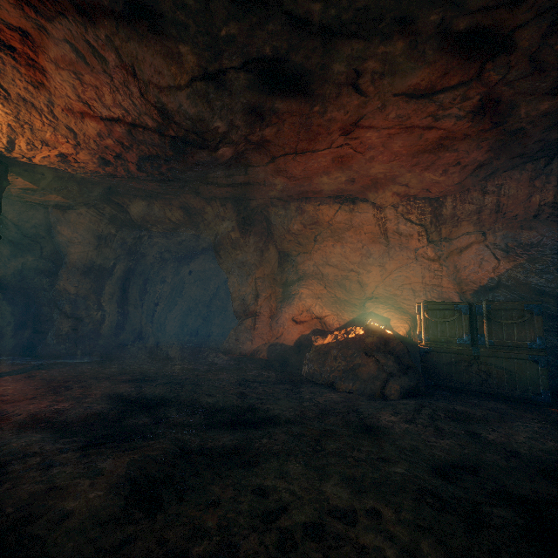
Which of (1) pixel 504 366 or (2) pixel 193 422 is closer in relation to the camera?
(2) pixel 193 422

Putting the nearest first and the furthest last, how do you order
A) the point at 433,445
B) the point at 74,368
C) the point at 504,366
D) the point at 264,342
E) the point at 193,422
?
the point at 433,445
the point at 193,422
the point at 504,366
the point at 74,368
the point at 264,342

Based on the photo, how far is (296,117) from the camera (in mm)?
4812

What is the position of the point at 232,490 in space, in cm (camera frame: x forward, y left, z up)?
(232, 39, -176)

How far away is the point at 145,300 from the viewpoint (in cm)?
1443

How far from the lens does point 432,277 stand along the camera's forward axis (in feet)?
29.7

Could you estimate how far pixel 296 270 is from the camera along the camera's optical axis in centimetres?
1038

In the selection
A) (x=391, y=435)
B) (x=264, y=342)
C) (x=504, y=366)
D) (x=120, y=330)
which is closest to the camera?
(x=391, y=435)

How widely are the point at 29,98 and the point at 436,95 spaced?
6.71 m

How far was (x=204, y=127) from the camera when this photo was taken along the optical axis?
451cm

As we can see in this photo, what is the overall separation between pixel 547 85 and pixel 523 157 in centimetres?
268

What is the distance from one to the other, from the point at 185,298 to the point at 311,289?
11.3m

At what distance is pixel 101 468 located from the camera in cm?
250

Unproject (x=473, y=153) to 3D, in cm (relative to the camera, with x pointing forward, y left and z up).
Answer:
(602, -420, 272)

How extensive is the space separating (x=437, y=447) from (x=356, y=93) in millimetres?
5017

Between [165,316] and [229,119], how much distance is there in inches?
573

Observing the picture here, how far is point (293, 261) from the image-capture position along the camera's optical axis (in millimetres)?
10523

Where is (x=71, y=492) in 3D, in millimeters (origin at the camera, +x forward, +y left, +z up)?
(2154, 1599, -1646)

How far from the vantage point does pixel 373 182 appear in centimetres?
787

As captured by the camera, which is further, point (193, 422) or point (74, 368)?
point (74, 368)

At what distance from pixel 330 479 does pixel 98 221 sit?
10.8 metres

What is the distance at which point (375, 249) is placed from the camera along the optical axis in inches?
385

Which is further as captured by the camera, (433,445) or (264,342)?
(264,342)
